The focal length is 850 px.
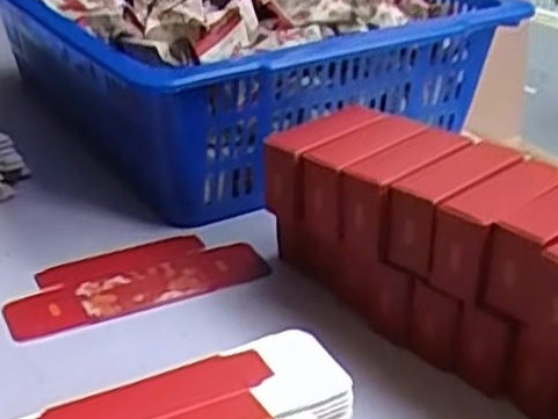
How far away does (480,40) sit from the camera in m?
0.727

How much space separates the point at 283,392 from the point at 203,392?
36mm

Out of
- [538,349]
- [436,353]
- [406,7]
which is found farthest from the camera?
[406,7]

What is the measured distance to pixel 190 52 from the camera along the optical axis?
22.97 inches

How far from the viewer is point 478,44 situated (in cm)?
72.7

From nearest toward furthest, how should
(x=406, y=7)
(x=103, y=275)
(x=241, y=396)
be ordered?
(x=241, y=396)
(x=103, y=275)
(x=406, y=7)

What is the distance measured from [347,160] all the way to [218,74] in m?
0.114

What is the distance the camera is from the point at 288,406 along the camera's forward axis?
0.378 metres

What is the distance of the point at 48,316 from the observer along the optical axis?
0.510 metres

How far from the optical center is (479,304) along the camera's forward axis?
1.523 feet

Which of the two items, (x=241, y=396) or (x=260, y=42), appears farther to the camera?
(x=260, y=42)

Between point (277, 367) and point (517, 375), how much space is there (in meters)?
0.146

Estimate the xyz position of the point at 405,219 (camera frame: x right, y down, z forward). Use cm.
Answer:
(7.2, 0.6, 48.5)

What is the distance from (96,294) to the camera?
538 millimetres

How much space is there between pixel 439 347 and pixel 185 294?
16.4 cm

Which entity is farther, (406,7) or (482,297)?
(406,7)

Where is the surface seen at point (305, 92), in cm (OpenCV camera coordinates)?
(2.0, -8.8, 63.6)

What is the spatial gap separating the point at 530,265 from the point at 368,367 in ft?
0.378

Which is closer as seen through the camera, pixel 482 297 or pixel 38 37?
pixel 482 297

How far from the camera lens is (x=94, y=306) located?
529 mm

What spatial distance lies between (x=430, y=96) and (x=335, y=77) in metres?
0.111

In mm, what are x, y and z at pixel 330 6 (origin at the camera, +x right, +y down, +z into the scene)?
(40, -158, 657)

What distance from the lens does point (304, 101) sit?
2.089ft
